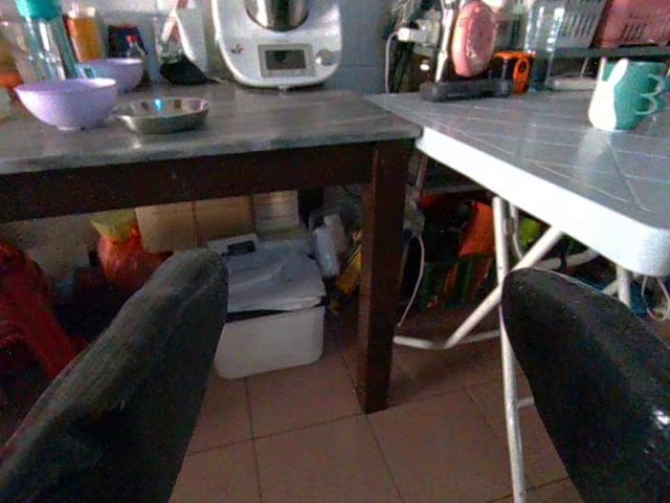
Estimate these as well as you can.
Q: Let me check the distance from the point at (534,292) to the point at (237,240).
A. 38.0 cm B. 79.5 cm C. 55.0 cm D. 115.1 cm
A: D. 115.1 cm
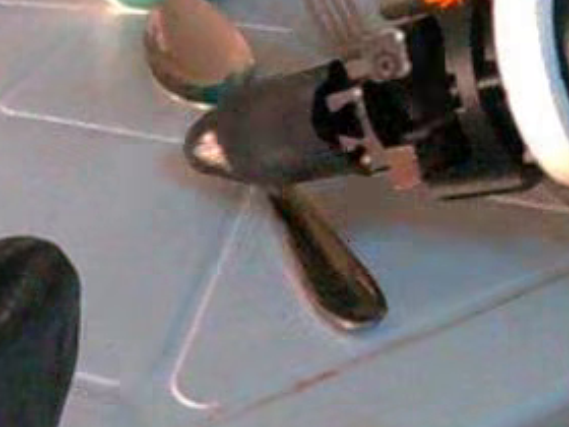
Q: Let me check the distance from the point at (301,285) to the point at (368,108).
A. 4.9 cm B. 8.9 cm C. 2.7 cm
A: A. 4.9 cm
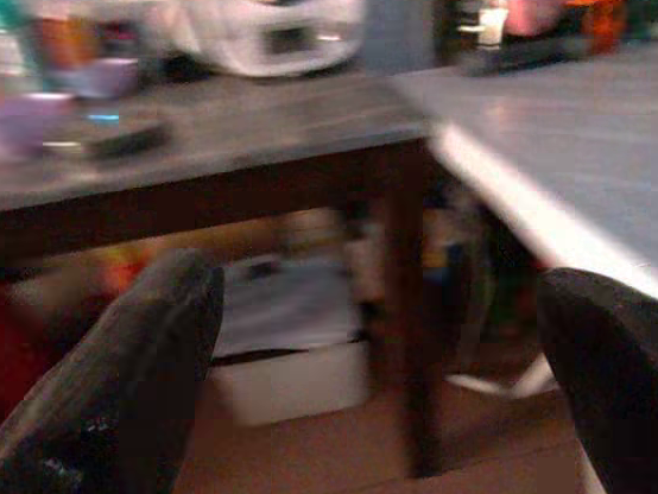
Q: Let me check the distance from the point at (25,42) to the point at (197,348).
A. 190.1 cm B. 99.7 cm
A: B. 99.7 cm
